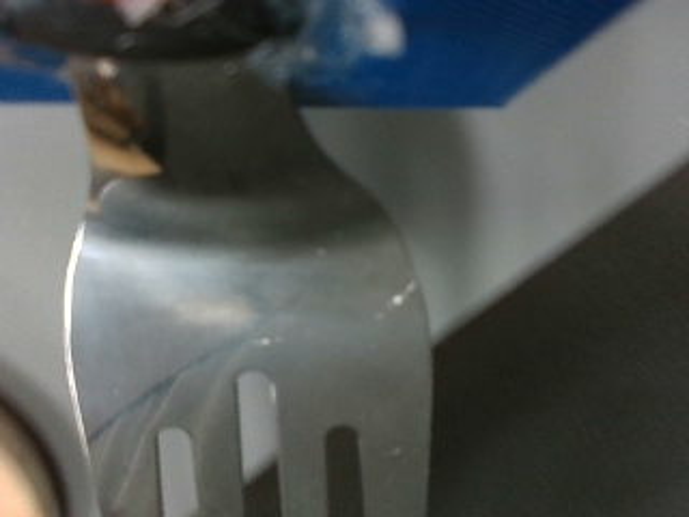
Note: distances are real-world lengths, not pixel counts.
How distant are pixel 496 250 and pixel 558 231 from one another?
12 mm

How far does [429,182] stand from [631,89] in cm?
3.6

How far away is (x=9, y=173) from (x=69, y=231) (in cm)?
1.3

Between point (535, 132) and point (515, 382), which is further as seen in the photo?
point (515, 382)

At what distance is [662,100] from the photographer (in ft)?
0.363

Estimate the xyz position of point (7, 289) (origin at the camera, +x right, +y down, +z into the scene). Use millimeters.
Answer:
(-63, 6, 120)

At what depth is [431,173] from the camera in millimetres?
115

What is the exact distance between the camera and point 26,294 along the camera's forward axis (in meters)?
0.121

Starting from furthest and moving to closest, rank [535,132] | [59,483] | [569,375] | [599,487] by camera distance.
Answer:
[569,375]
[599,487]
[59,483]
[535,132]

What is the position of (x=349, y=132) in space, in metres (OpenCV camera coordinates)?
(-0.001, -0.021, 0.110)

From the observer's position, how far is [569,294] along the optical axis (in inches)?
12.82

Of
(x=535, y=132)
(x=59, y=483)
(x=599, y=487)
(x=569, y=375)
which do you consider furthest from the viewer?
(x=569, y=375)

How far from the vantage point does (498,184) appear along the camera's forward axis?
0.385 ft

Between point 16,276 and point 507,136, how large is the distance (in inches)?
3.54

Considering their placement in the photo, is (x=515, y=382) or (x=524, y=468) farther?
(x=515, y=382)

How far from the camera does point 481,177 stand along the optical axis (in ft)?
0.382

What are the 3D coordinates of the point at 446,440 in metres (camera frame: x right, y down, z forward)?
(0.044, 0.089, 0.319)

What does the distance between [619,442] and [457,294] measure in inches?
6.84

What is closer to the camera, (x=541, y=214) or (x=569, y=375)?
(x=541, y=214)

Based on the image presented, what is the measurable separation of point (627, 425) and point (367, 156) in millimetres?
208

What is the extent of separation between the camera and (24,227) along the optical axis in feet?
0.373

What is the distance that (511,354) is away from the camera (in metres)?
0.326

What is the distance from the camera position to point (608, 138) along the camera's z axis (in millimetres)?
114
